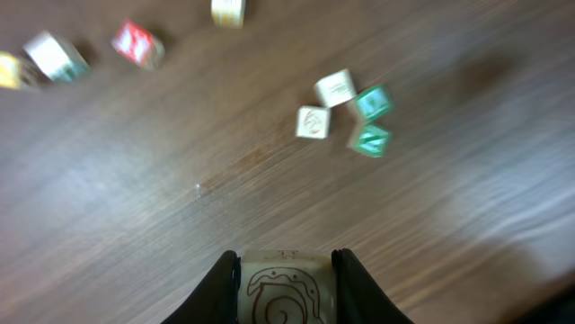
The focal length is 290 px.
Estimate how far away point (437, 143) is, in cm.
33.6
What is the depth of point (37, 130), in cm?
31.9
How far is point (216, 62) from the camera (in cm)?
31.5
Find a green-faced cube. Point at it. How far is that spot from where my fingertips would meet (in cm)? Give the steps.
Where the fingertips would meet: at (285, 266), depth ≈ 9.5 cm
Green-faced cube: at (368, 142), depth ≈ 30.3 cm
Forward = object depth − fingertip depth = 30.3 − 9.5 = 20.8 cm
Right of the fingertips ≈ 8.5 cm
Down from the fingertips ≈ -5.5 cm
Distance = √(forward² + right² + down²) = √(20.8² + 8.5² + (-5.5)²) = 23.1 cm
